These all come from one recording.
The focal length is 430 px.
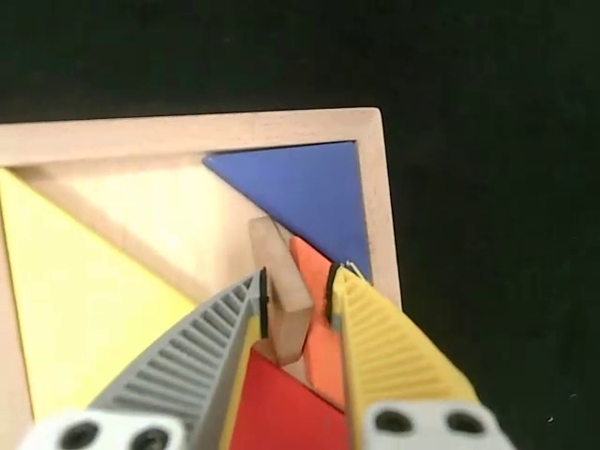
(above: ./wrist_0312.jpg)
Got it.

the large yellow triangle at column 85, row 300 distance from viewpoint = 11.9 centimetres.
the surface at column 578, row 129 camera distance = 18.7 centimetres.
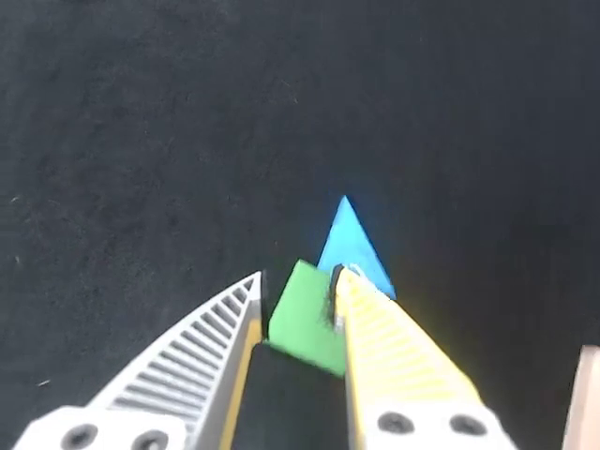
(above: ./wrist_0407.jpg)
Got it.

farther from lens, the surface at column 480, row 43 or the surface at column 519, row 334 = The surface at column 480, row 43.
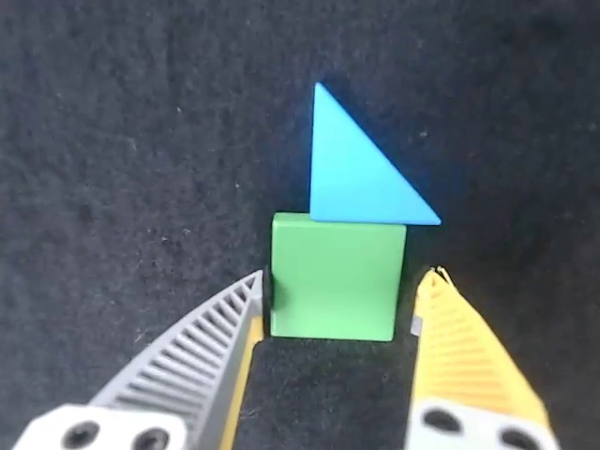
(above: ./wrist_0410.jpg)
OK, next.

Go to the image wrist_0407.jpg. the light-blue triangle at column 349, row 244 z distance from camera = 18.0 centimetres.
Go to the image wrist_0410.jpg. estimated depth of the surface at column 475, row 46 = 10.3 centimetres.
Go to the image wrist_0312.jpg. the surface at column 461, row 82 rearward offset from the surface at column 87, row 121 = 4.7 centimetres.
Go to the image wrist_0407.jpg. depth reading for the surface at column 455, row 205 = 19.3 centimetres.
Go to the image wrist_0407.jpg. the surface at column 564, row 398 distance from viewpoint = 17.7 centimetres.
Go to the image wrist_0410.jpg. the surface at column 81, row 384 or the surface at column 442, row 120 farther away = The surface at column 81, row 384.
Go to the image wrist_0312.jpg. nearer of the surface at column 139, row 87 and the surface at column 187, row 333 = The surface at column 187, row 333.
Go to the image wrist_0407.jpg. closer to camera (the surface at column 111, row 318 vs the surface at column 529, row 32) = The surface at column 111, row 318.
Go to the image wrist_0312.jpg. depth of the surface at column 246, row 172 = 13.3 centimetres.
